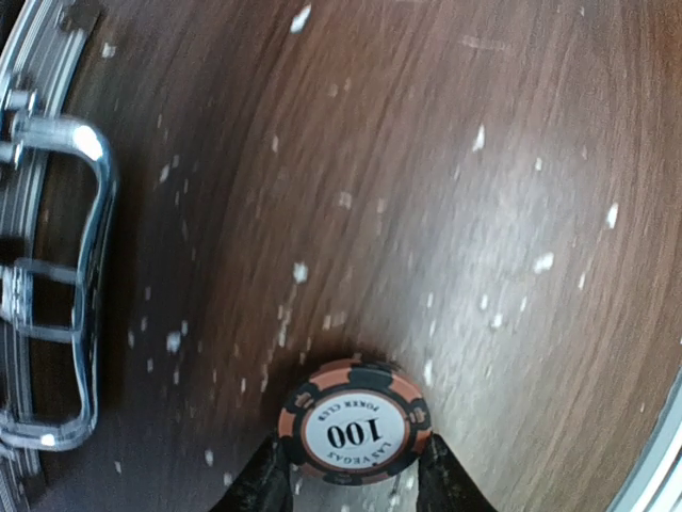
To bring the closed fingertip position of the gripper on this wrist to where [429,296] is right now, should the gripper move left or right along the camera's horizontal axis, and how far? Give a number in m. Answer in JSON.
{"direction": "right", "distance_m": 0.021}

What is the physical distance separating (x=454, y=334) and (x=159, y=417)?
96 mm

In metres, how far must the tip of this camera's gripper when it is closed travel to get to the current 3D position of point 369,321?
0.038

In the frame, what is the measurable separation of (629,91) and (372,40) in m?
0.096

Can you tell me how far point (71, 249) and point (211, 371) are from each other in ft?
0.205

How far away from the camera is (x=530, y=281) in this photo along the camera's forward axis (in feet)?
0.319

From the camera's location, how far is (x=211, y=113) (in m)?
0.092

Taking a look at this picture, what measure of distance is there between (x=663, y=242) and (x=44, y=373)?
0.770 ft

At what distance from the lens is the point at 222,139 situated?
0.304 ft

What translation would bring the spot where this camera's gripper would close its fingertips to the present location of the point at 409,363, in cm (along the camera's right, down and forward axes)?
(1.6, -2.6, 0.5)

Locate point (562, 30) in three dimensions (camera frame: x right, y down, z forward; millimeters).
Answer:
(74, -82, 92)

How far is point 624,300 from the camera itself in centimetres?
9.9

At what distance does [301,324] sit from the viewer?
0.097 meters

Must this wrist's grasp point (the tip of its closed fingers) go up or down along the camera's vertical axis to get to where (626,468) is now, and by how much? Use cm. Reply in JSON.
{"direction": "down", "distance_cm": 3.3}

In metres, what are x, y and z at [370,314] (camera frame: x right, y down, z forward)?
(0.005, 0.013, 0.097)

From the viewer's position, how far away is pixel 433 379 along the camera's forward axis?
0.324 feet

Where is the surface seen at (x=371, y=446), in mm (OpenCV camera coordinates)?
(5, 47, 85)

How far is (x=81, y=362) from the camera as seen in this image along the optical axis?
86 mm

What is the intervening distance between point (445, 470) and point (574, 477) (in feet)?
0.263

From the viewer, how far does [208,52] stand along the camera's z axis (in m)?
0.091

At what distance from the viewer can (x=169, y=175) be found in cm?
9.3

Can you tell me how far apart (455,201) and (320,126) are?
0.140 feet
